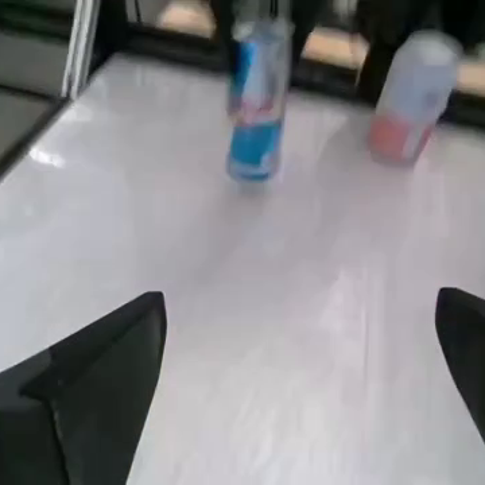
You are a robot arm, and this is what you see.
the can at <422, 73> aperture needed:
6.6 centimeters
